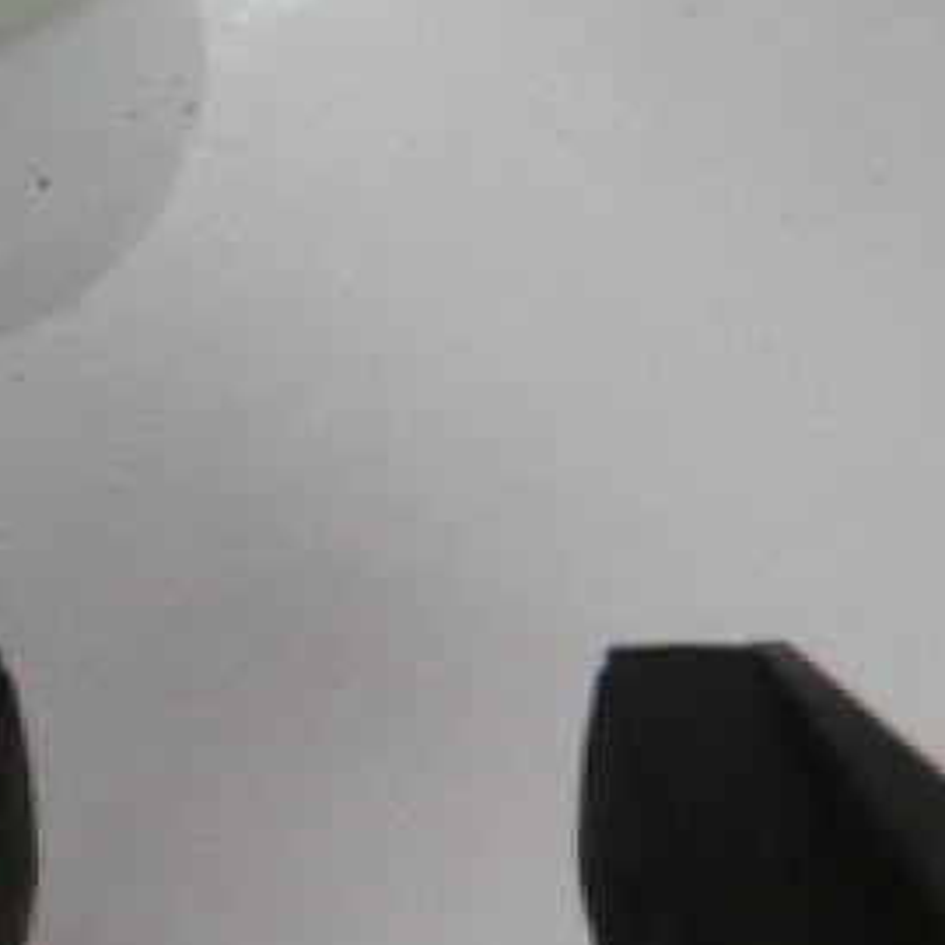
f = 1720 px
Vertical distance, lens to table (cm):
32.3
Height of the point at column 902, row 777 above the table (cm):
22.8
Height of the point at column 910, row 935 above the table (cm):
23.5
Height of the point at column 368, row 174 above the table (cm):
0.0
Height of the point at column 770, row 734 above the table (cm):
22.1
